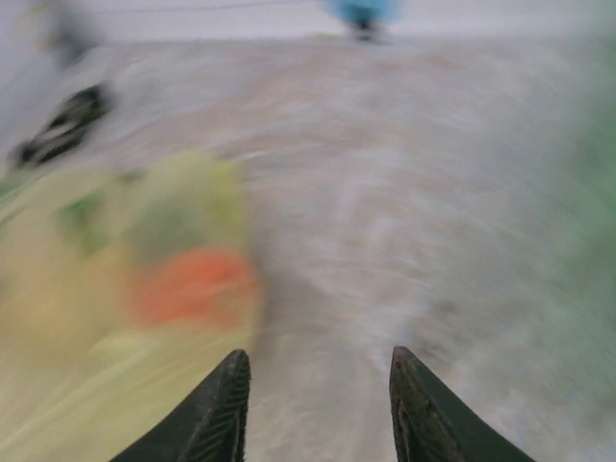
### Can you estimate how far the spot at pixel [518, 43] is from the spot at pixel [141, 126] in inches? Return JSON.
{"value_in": 18.5}

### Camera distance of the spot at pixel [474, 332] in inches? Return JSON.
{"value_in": 10.1}

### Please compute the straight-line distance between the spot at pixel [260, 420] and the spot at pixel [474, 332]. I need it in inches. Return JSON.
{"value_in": 6.3}

